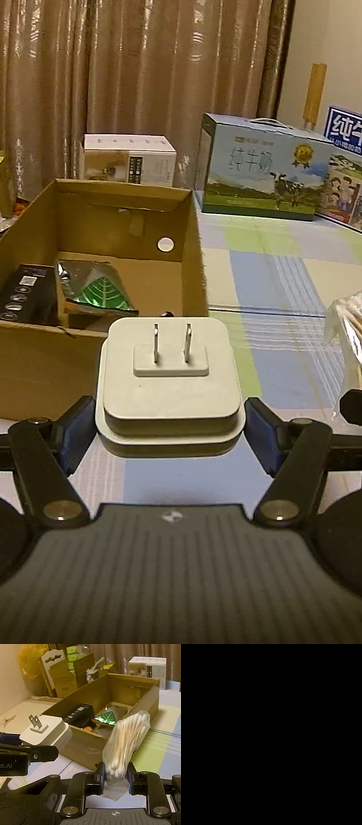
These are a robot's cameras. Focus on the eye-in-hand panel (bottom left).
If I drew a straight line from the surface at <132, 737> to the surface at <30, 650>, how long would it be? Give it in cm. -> 157.5 centimetres
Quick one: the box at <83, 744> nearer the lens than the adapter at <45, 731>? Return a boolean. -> false
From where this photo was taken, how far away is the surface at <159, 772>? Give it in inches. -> I'd estimate 13.1 inches.
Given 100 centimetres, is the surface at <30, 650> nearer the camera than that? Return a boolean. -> false
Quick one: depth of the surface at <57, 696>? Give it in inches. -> 59.8 inches.
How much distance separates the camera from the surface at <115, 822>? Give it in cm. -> 5.2 centimetres or so.
